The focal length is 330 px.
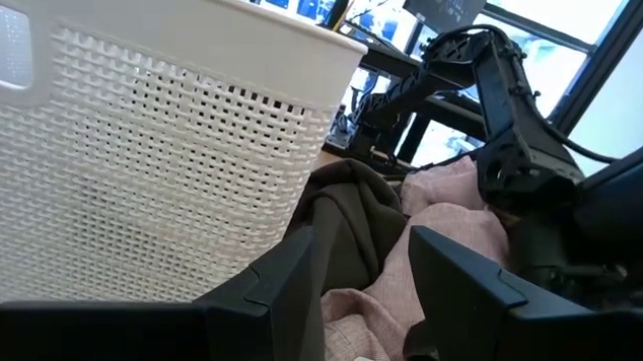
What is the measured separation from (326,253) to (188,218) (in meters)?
0.147

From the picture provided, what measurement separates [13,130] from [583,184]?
0.307 meters

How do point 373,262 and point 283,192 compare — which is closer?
point 283,192

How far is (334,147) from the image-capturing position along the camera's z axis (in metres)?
0.726

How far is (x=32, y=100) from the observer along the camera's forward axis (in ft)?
0.357

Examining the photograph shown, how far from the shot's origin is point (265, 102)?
0.108 metres

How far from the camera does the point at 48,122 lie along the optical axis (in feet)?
0.366

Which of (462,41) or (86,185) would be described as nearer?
(86,185)

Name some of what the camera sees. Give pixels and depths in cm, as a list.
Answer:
- bin wall (149, 160): 11.7 cm
- olive cloth (347, 216): 28.9 cm

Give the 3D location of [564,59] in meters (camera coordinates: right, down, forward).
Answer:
(1.583, -0.790, 2.110)

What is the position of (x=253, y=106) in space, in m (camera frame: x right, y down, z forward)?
(-0.022, -0.024, 0.107)

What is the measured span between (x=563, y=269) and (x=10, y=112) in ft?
0.955

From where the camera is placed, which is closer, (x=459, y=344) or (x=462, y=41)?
(x=459, y=344)

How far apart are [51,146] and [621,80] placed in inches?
32.57

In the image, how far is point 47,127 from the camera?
0.370 ft

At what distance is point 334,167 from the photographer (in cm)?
32.6

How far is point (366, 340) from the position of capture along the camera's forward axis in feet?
0.708

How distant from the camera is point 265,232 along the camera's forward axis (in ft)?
0.432
